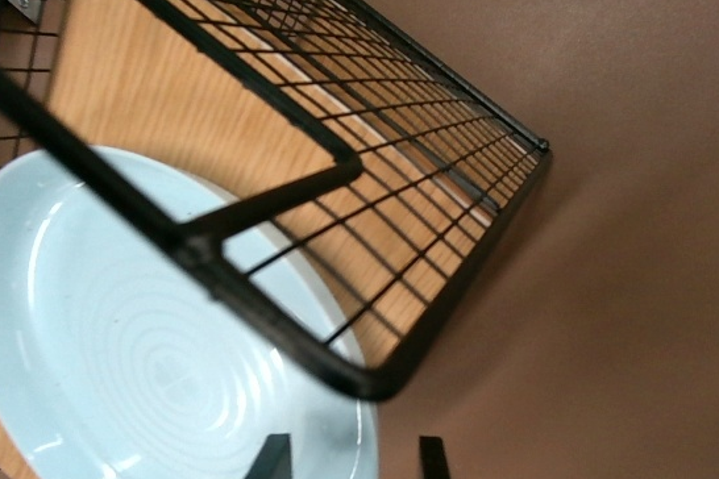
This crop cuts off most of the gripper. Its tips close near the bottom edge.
how to center the jaws on the plate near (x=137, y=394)? left or right, up or down, how much left 9.5 cm, up 0.6 cm
In the approach direction, what's the distance between the fingertips and the plate? 5.1 cm
